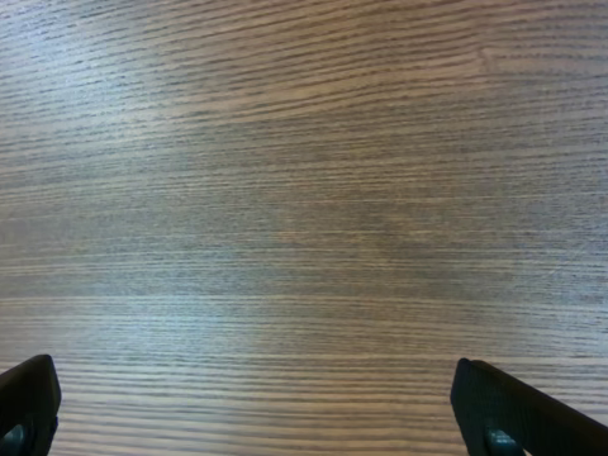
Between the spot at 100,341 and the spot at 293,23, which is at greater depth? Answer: spot at 100,341
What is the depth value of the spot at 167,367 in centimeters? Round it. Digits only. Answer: 23
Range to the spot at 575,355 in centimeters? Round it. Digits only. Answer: 19
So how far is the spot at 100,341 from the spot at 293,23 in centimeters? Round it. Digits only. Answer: 20
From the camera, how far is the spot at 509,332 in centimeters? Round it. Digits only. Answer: 19
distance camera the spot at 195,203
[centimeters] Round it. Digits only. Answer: 19
